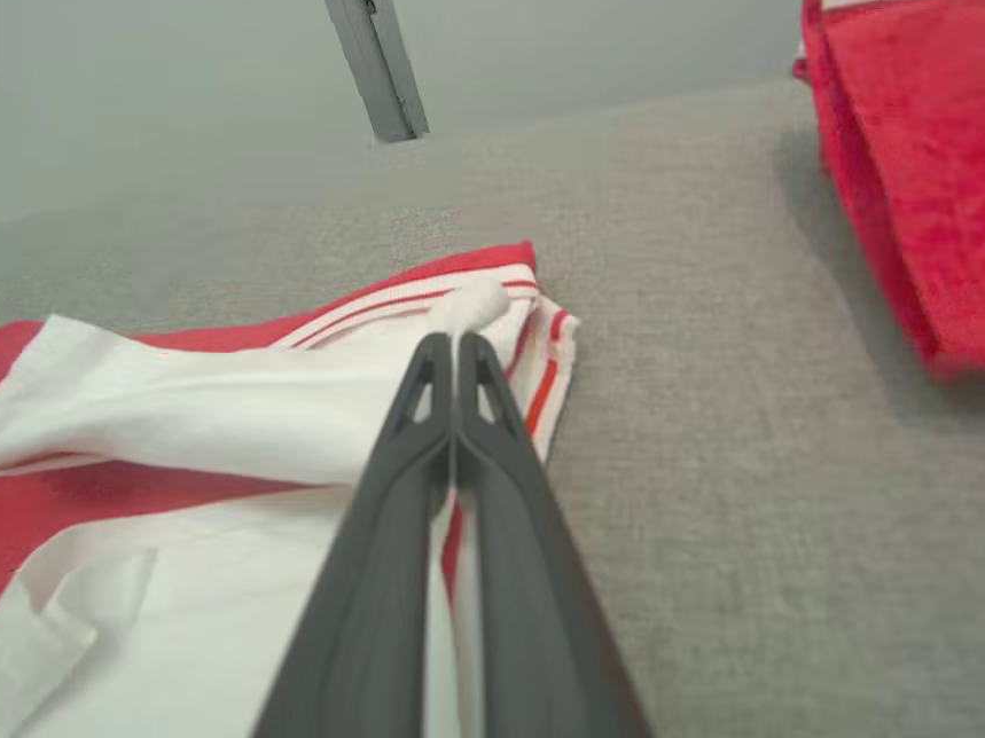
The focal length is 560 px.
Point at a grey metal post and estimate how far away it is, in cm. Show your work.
Location: (364, 28)
Edge pixels: (336, 32), (396, 12)
Size in the image = sqrt((396 - 336)^2 + (32 - 12)^2) = 63 px
True size ≈ 6.5 cm
Distance = focal length * true size / size in the image = 560 * 6.5 / 63 = 57.8 cm
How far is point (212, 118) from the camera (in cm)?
66.3
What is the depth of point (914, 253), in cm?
12.1
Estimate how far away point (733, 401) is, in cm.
14.0
